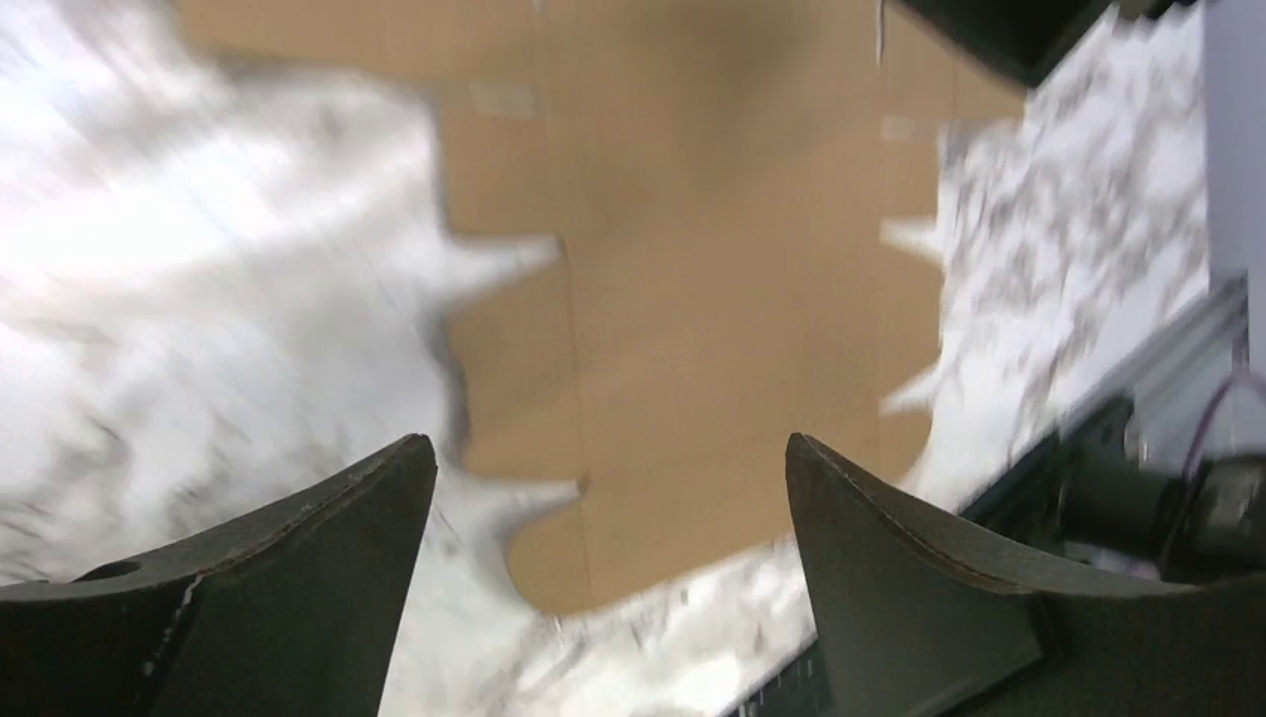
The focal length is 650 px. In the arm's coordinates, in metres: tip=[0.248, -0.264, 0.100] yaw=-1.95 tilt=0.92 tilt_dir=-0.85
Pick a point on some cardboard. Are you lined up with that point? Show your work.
Cardboard: at (696, 133)
Going straight down, the gripper lands at: (485, 403)
Error right in the image ≈ 0.086 m
Error up in the image ≈ 0.101 m
Image right, in the arm's axes = (cos(yaw), sin(yaw)) = (cos(-1.95), sin(-1.95)) = (-0.370, -0.929)
Image up, in the arm's axes = (-sin(yaw), cos(yaw)) = (0.929, -0.370)
Move = error right × image right + error up × image up = 0.086 × (-0.370, -0.929) + 0.101 × (0.929, -0.370) = (0.062, -0.117) m
Target = tip + move = (0.248, -0.264) + (0.062, -0.117) = (0.310, -0.381) m
Length of the move = √(0.062² + (-0.117)²) = 0.132 m
Lined up (within 0.02 m)? 0.132 ≥ 0.02, so no
